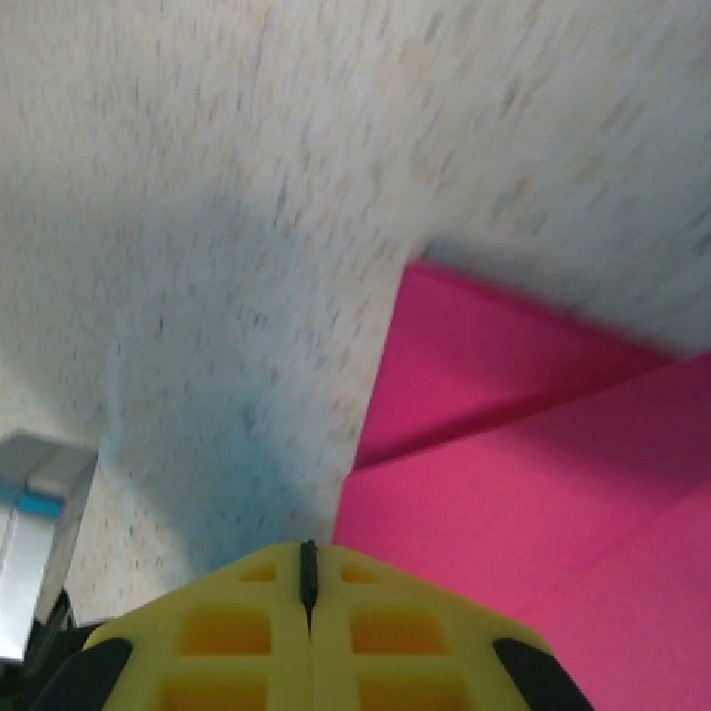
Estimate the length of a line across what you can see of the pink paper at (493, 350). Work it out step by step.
Real span ≈ 3.0 cm
Edge pixels: (471, 280), (514, 417)
Span in the image = √((514 − 471)² + (417 − 280)²) = 144 px
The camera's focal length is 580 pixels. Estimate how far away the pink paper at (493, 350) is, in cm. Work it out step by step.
Depth = focal length × real span ÷ span in the image = 580 × 3.0 ÷ 144 = 12.1 cm
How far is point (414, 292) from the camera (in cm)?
13.2
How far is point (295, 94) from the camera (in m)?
0.17
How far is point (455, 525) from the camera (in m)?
0.13
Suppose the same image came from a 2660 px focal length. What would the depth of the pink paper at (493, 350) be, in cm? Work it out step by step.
Depth = focal length × real span ÷ span in the image = 2660 × 3.0 ÷ 144 = 55.4 cm
